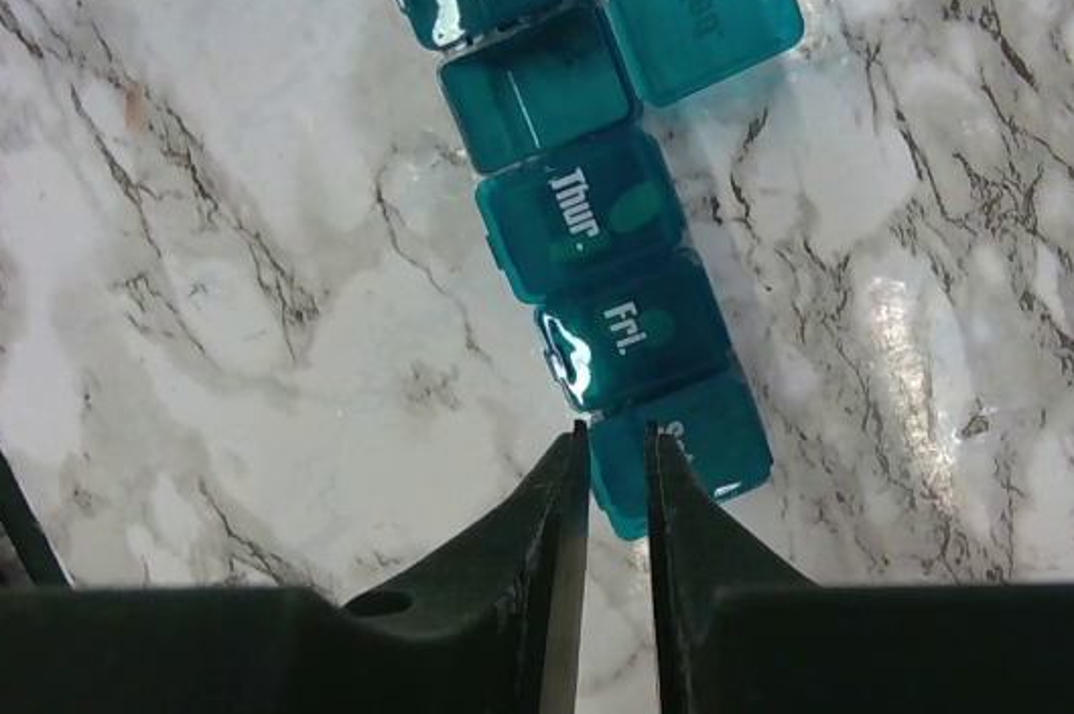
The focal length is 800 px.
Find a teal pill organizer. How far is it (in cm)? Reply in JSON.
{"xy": [587, 211], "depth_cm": 17.2}
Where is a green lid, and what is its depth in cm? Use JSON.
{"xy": [705, 9], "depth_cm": 15.1}
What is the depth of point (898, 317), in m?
0.194
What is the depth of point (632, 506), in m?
0.180
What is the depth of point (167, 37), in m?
0.200
